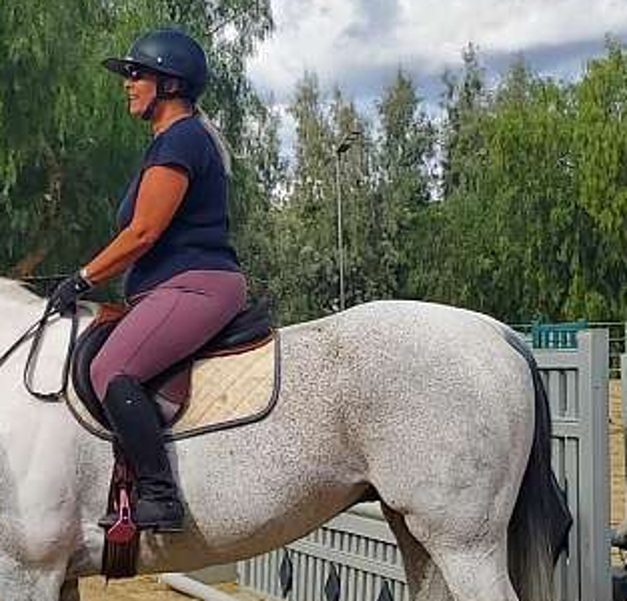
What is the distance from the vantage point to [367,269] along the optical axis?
5058 cm

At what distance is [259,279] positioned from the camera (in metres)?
49.2

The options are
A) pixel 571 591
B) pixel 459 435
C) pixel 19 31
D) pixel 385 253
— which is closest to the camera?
pixel 459 435

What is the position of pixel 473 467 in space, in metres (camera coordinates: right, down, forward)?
(0.53, 0.56, 4.43)

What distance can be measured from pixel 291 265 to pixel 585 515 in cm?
4429

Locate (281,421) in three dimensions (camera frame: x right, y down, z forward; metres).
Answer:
(-0.11, 0.41, 4.44)

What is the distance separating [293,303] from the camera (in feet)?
164

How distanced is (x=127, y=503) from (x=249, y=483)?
413 millimetres

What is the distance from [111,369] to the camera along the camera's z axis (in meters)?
4.32

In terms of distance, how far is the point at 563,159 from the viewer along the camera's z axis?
129ft

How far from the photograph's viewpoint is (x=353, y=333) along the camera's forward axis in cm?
459

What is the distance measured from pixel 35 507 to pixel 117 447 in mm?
332

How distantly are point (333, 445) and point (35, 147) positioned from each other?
2195 cm

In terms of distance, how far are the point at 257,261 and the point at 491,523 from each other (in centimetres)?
4436

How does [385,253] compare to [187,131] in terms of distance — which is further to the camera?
[385,253]

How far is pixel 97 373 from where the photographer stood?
4.34 metres

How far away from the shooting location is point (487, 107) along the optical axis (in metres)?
56.8

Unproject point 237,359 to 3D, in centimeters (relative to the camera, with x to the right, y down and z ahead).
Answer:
(-26, 20, 452)

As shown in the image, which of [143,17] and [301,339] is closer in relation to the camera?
[301,339]

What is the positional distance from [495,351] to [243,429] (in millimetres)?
909

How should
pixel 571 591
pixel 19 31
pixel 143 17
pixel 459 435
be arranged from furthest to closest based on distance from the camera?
1. pixel 143 17
2. pixel 19 31
3. pixel 571 591
4. pixel 459 435

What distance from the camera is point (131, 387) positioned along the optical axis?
428 cm

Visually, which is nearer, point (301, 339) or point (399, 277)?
point (301, 339)
